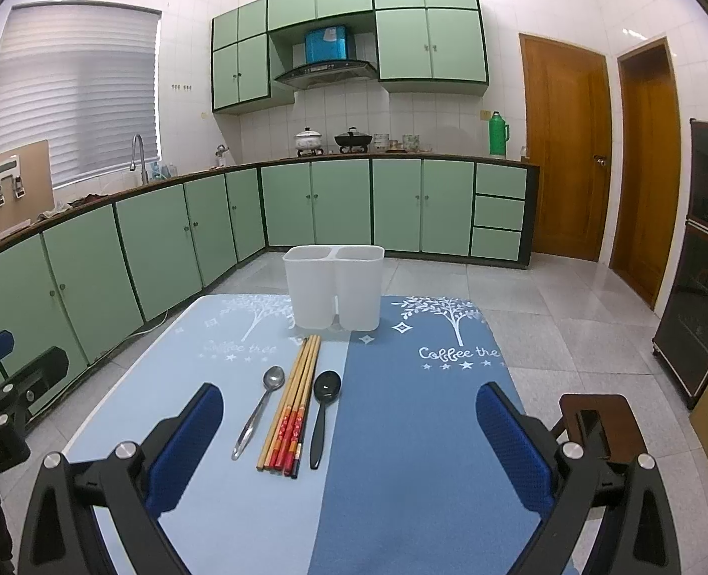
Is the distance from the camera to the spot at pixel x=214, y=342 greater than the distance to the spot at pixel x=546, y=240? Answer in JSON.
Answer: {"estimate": false}
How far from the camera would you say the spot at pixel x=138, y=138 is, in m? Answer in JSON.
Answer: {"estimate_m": 1.47}
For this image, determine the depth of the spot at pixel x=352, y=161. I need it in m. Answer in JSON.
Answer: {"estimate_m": 2.10}
